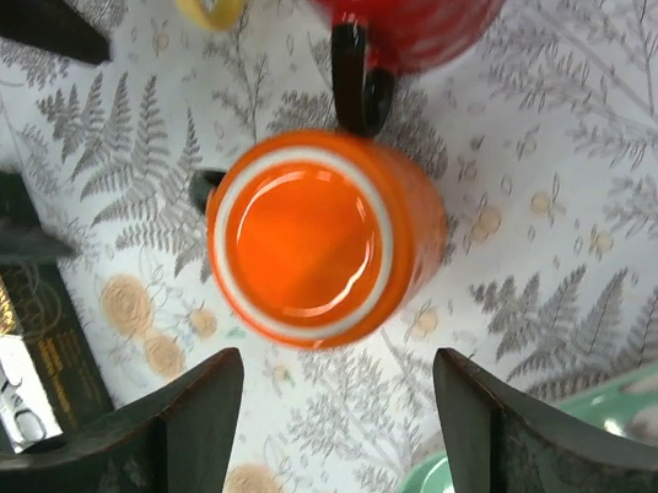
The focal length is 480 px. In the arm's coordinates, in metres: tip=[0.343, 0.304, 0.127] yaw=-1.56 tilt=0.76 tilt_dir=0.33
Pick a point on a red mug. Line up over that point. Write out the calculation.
Red mug: at (382, 39)
Going straight down, the gripper lands at: (361, 337)
Gap right in the image: about 0.004 m
Gap up in the image: about 0.111 m
Image right, in the arm's axes = (cos(yaw), sin(yaw)) = (cos(-1.56), sin(-1.56)) = (0.011, -1.000)
Image up, in the arm's axes = (-sin(yaw), cos(yaw)) = (1.000, 0.011)
Move = gap right * image right + gap up * image up = 0.004 * (0.011, -1.000) + 0.111 * (1.000, 0.011) = (0.111, -0.003) m
New position = tip + move = (0.343, 0.304) + (0.111, -0.003) = (0.454, 0.301) m
Distance to move = sqrt(0.111^2 + (-0.003)^2) = 0.111 m
Lined up to begin with (within 0.02 m)? 0.111 >= 0.02, so no
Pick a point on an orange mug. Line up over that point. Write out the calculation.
Orange mug: at (328, 229)
Going straight down, the gripper lands at: (361, 337)
Gap right in the image: about -0.011 m
Gap up in the image: about 0.040 m
Image right, in the arm's axes = (cos(yaw), sin(yaw)) = (cos(-1.56), sin(-1.56)) = (0.011, -1.000)
Image up, in the arm's axes = (-sin(yaw), cos(yaw)) = (1.000, 0.011)
Move = gap right * image right + gap up * image up = -0.011 * (0.011, -1.000) + 0.040 * (1.000, 0.011) = (0.040, 0.011) m
New position = tip + move = (0.343, 0.304) + (0.040, 0.011) = (0.383, 0.315) m
Distance to move = sqrt(0.040^2 + 0.011^2) = 0.041 m
Lined up to begin with (within 0.02 m)? 0.041 >= 0.02, so no
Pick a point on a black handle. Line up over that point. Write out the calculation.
Black handle: at (205, 180)
Going straight down, the gripper lands at: (361, 337)
Gap right in the image: about -0.082 m
Gap up in the image: about 0.063 m
Image right, in the arm's axes = (cos(yaw), sin(yaw)) = (cos(-1.56), sin(-1.56)) = (0.011, -1.000)
Image up, in the arm's axes = (-sin(yaw), cos(yaw)) = (1.000, 0.011)
Move = gap right * image right + gap up * image up = -0.082 * (0.011, -1.000) + 0.063 * (1.000, 0.011) = (0.062, 0.083) m
New position = tip + move = (0.343, 0.304) + (0.062, 0.083) = (0.405, 0.387) m
Distance to move = sqrt(0.062^2 + 0.083^2) = 0.104 m
Lined up to begin with (within 0.02 m)? 0.104 >= 0.02, so no
